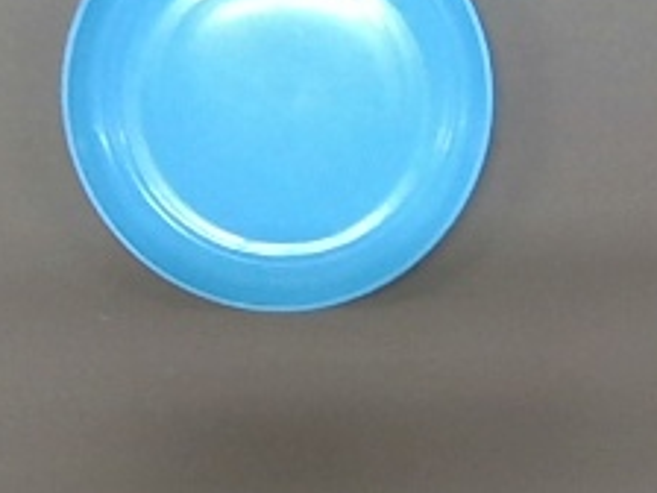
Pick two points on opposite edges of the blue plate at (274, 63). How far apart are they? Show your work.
True size ≈ 19.6 cm
Opposite edges: (63, 95), (491, 95)
Size in pixels = 491 − 63 = 428 px
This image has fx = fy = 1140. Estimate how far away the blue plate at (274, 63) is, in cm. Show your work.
Distance from the camera = focal length × true size ÷ size in pixels = 1140 × 19.6 ÷ 428 = 52.2 cm
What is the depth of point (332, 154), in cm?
53.7
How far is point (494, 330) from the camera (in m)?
0.560
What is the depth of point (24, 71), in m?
0.542
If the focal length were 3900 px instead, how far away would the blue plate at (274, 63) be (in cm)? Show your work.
Distance from the camera = focal length × true size ÷ size in pixels = 3900 × 19.6 ÷ 428 = 178.6 cm
